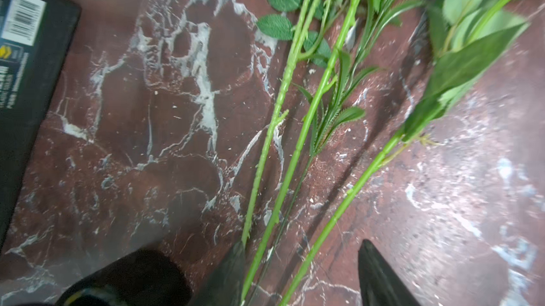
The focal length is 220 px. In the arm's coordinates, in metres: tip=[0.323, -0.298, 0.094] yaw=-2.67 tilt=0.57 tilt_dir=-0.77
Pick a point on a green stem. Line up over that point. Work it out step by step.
Green stem: pixel (299, 35)
Spot straight below the gripper: (323, 200)
Gap right in the image ~ -0.015 m
Gap up in the image ~ 0.122 m
Image right, in the arm's axes = (cos(yaw), sin(yaw)) = (cos(-2.67), sin(-2.67)) = (-0.891, -0.454)
Image up, in the arm's axes = (-sin(yaw), cos(yaw)) = (0.454, -0.891)
Move = gap right * image right + gap up * image up = -0.015 * (-0.891, -0.454) + 0.122 * (0.454, -0.891) = (0.069, -0.102) m
Target = tip + move = (0.323, -0.298) + (0.069, -0.102) = (0.392, -0.400) m
Distance to move = sqrt(0.069**2 + (-0.102)**2) = 0.123 m
Lined up before the move (within 0.02 m)? 0.123 >= 0.02, so no
